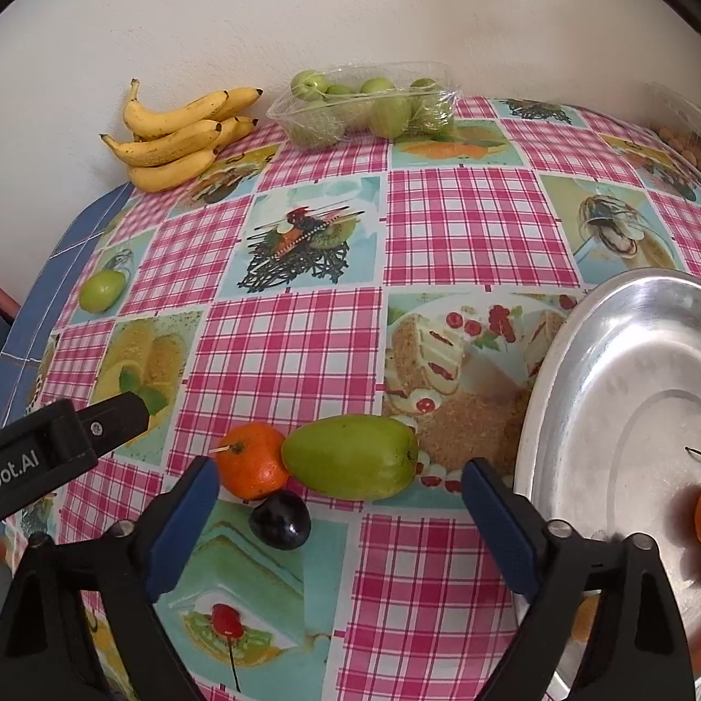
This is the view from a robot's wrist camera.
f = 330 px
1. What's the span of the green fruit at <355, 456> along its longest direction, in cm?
5.4 centimeters
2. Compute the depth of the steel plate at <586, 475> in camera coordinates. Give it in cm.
11.3 centimeters
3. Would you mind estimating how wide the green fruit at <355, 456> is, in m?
0.033 meters
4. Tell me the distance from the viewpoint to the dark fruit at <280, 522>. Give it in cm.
12.8 centimeters
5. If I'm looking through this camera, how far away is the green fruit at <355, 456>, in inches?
4.7 inches
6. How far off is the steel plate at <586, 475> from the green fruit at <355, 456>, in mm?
108 millimeters
